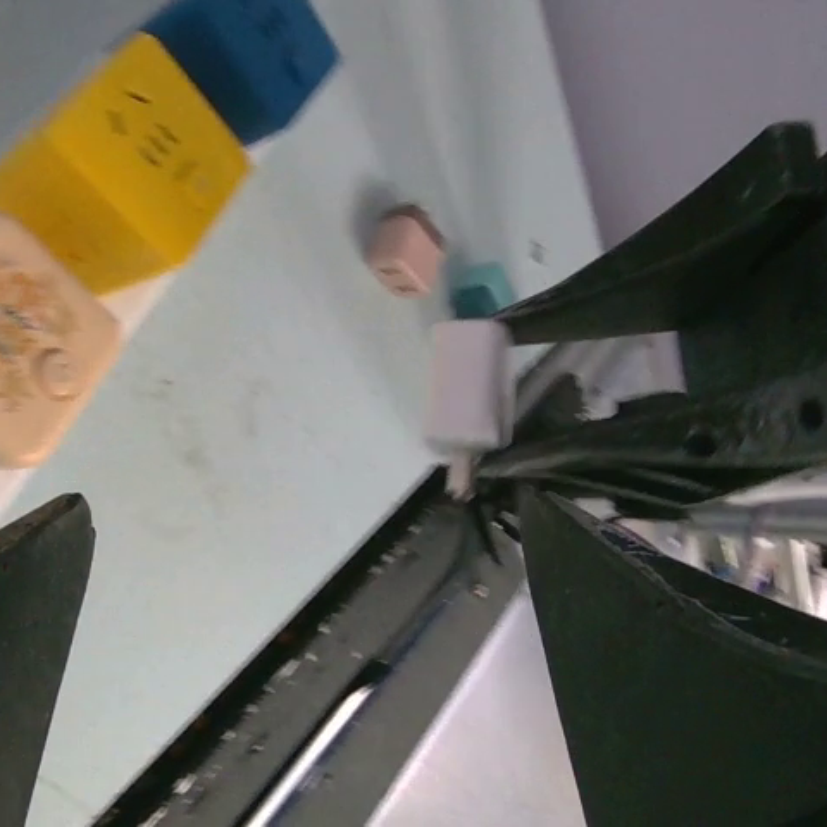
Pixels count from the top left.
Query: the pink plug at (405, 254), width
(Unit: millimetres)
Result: I'd estimate 46 millimetres.
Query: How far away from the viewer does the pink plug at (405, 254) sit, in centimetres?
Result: The depth is 45.5 centimetres.
